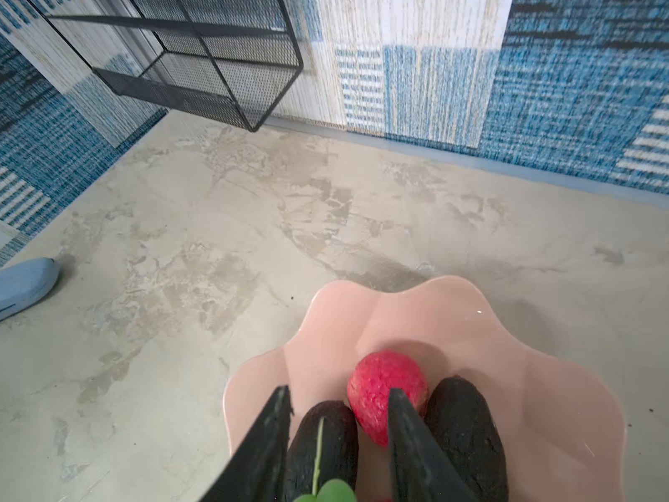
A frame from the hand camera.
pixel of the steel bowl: Not visible.
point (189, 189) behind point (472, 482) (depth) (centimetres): 28.6
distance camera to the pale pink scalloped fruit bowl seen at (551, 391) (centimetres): 17.1
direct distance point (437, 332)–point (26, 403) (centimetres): 44.2
